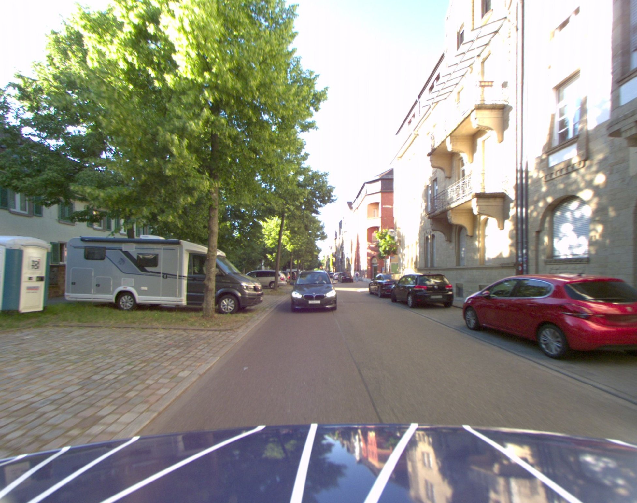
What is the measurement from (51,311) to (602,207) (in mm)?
16238

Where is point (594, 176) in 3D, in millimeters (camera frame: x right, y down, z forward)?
(7638, -2032, 8523)

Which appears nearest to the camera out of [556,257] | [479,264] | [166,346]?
[166,346]

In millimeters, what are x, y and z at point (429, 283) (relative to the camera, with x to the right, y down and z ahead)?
(4435, 1298, 11855)

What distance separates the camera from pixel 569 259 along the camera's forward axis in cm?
954

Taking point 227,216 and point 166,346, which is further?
point 227,216

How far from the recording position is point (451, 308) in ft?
39.8

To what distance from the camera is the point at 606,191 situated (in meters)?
8.14

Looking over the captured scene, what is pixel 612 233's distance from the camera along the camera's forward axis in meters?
7.56

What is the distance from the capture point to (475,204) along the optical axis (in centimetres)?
1200

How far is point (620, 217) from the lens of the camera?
24.3ft

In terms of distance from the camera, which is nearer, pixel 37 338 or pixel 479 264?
pixel 37 338

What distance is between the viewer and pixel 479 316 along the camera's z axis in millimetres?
7247

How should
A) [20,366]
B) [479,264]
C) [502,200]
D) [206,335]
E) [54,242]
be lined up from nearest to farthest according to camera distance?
1. [20,366]
2. [206,335]
3. [502,200]
4. [479,264]
5. [54,242]

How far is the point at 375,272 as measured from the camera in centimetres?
4468

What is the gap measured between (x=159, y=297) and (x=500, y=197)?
43.4 ft

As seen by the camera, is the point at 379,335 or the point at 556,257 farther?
the point at 556,257

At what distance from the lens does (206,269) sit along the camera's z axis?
409 inches

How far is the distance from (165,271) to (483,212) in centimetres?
1212

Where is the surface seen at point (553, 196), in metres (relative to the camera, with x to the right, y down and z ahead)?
(7.61, -1.74, 9.90)

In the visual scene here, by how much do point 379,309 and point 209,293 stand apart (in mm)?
7424

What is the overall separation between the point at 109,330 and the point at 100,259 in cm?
401

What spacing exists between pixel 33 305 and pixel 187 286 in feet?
13.7
